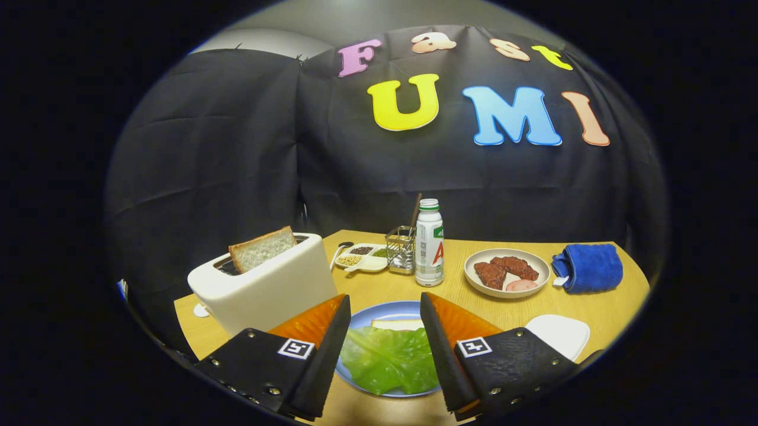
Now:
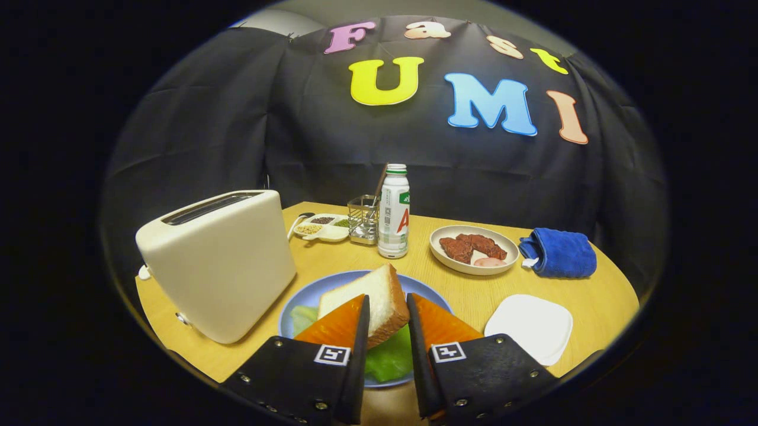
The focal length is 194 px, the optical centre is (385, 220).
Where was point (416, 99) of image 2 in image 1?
[439, 119]
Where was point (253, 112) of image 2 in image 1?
[280, 142]
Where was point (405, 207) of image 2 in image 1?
[440, 241]
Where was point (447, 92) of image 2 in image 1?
[468, 108]
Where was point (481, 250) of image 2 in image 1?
[514, 272]
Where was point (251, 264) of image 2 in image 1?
[301, 303]
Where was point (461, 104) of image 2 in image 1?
[484, 120]
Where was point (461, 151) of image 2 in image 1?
[490, 170]
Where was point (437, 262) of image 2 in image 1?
[471, 288]
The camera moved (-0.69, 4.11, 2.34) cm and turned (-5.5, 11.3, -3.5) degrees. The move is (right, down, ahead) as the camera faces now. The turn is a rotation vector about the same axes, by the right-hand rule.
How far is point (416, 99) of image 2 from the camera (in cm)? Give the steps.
In image 1: (439, 119)
Lens distortion: too large to triangulate
Depth by eye ~ 61.3 cm
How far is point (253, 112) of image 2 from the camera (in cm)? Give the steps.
In image 1: (280, 142)
Lens distortion: too large to triangulate
Depth by eye ~ 64.9 cm
